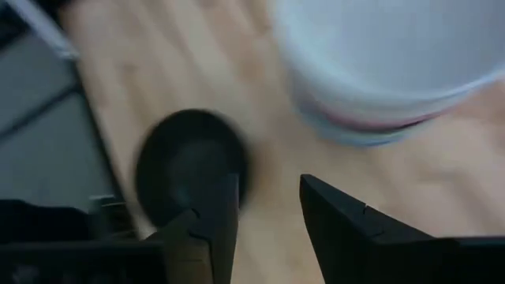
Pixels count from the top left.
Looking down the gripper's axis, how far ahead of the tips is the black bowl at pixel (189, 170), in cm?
Approximately 21.4 centimeters.
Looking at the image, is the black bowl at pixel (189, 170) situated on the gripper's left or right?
Left, no doubt.
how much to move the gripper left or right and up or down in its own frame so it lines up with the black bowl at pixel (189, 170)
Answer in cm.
Move the gripper 9.4 centimeters to the left and 10.3 centimeters down.
